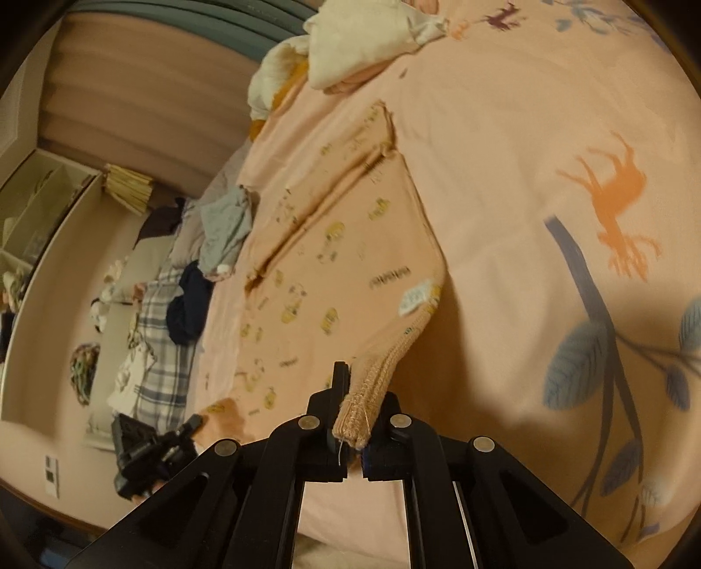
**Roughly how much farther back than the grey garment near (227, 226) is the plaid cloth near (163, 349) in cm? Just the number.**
10.4

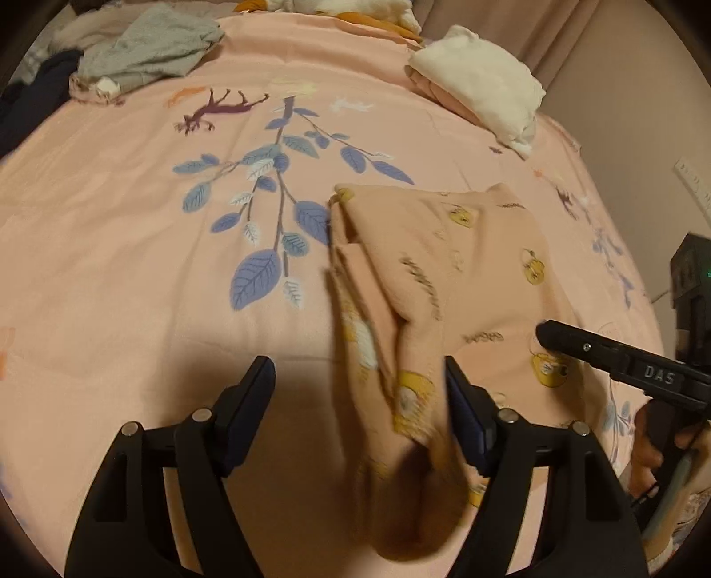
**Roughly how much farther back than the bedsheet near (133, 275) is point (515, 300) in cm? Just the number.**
4.7

